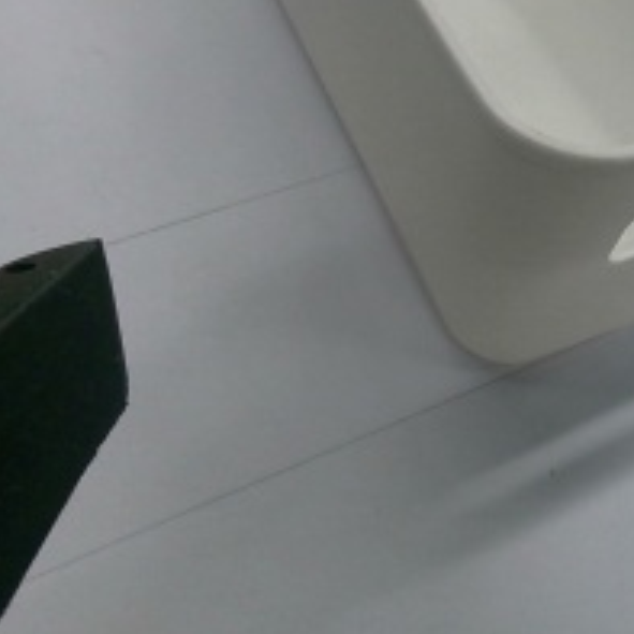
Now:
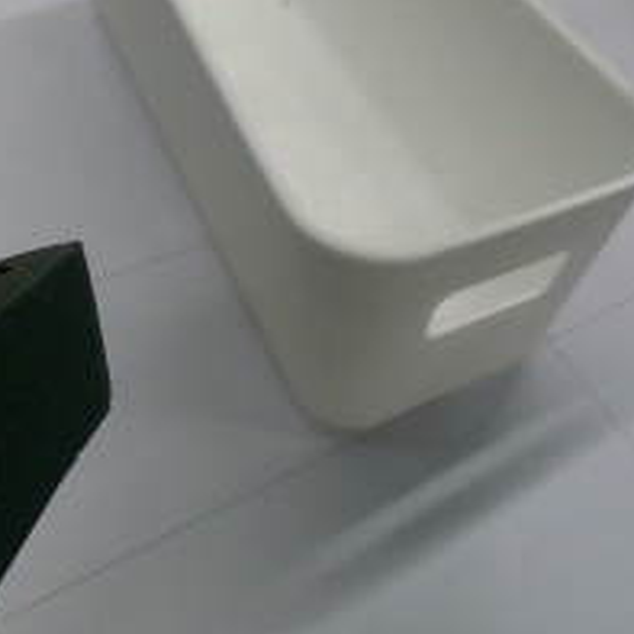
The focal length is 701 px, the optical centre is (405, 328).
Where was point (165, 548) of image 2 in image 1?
[310, 472]
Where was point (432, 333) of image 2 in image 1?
[615, 256]
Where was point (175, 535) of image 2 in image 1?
[320, 460]
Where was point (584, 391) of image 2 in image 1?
out of view
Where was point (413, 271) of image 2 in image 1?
[619, 175]
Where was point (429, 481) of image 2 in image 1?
[584, 425]
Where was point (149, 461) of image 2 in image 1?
[294, 384]
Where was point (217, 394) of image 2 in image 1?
[362, 321]
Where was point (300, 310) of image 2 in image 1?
[474, 224]
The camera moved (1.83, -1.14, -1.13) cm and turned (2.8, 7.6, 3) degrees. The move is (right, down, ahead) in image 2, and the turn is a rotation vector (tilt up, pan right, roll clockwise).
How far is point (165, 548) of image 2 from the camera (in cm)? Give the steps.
Match in image 1: (310, 472)
Lens distortion: small
With the camera's turn undone = (310, 472) rotated by (-2.8, -7.6, -3) degrees = (220, 520)
Parallax in x = 220 - 165 = 55 px
Pixels from centre = 220 - 405 = -185 px
Depth = (focal length * move right - pixels from centre * move ahead) / parallax = (701 * 1.83 - (-185) * (-1.13)) / 55 = (1282.83 - 209.05) / 55 = 1073.78 / 55 = 19.5 cm
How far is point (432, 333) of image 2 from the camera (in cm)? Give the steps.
Match in image 1: (615, 256)
Lens distortion: small
With the camera's turn undone = (615, 256) rotated by (-2.8, -7.6, -3) degrees = (513, 284)
Parallax in x = 513 - 432 = 81 px
Pixels from centre = 513 - 405 = 108 px
Depth = (focal length * move right - pixels from centre * move ahead) / parallax = (701 * 1.83 - 108 * (-1.13)) / 81 = (1282.83 - (-122.04)) / 81 = 1404.87 / 81 = 17.3 cm
